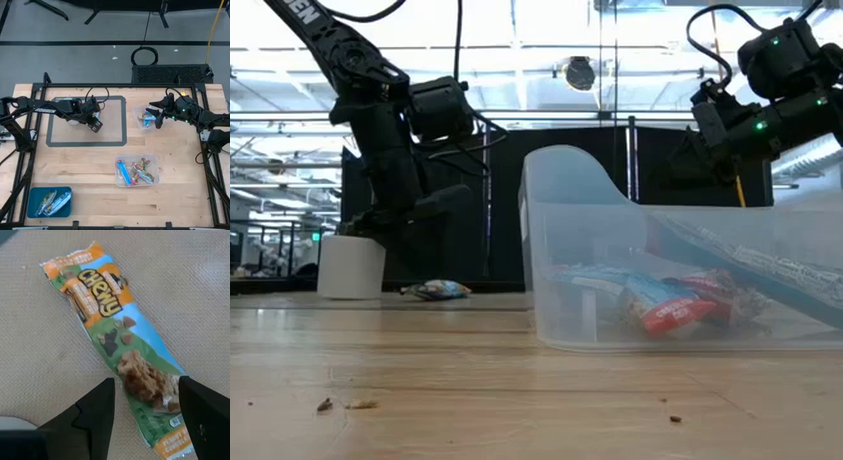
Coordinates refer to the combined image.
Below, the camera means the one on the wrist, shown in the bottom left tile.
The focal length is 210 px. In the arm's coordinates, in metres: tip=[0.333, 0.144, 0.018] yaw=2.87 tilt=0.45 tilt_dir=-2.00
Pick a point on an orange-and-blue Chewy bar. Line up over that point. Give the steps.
Orange-and-blue Chewy bar: pixel (124, 350)
Spot straight below the gripper: (143, 382)
Offset right in the picture ≈ -0.011 m
Offset up in the picture ≈ 0.018 m
Picture right, in the arm's axes = (cos(yaw), sin(yaw)) = (cos(2.87), sin(2.87)) = (-0.963, 0.268)
Picture up, in the arm's axes = (-sin(yaw), cos(yaw)) = (-0.268, -0.963)
Move = offset right * picture right + offset up * picture up = -0.011 * (-0.963, 0.268) + 0.018 * (-0.268, -0.963) = (0.006, -0.020) m
Target = tip + move = (0.333, 0.144) + (0.006, -0.020) = (0.339, 0.124) m
Length of the move = sqrt(0.006^2 + (-0.020)^2) = 0.021 m
Lined up to begin with (within 0.02 m)? 0.021 >= 0.02, so no
